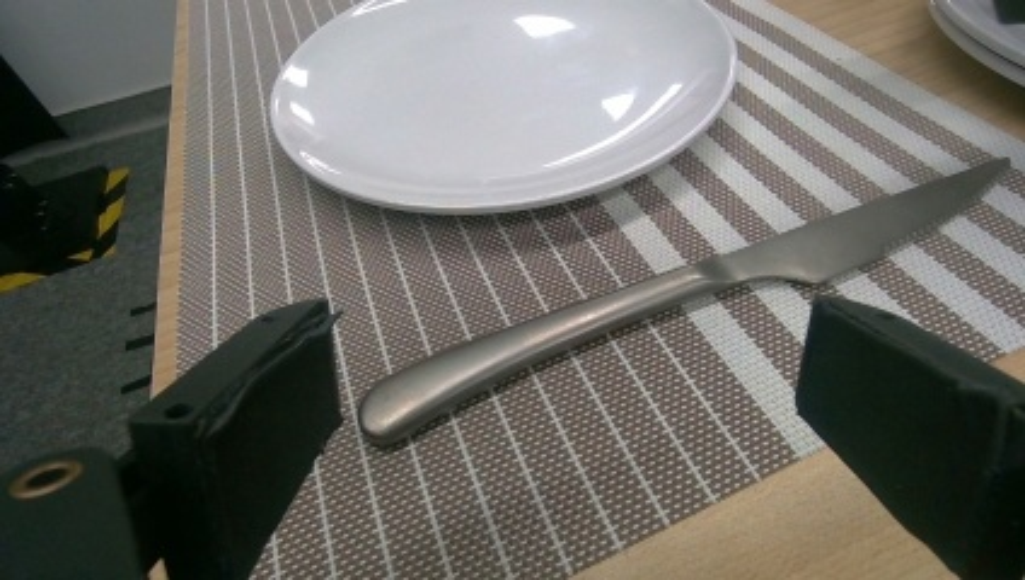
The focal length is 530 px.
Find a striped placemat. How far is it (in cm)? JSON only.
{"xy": [649, 424], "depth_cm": 13.9}
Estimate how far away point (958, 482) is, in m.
0.063
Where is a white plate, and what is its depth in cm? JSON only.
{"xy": [460, 105], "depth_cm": 23.3}
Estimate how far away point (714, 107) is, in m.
0.190
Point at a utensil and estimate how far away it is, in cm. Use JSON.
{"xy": [844, 240], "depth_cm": 16.8}
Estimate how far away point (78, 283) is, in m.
1.071
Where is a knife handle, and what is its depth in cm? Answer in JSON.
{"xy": [417, 392], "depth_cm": 14.5}
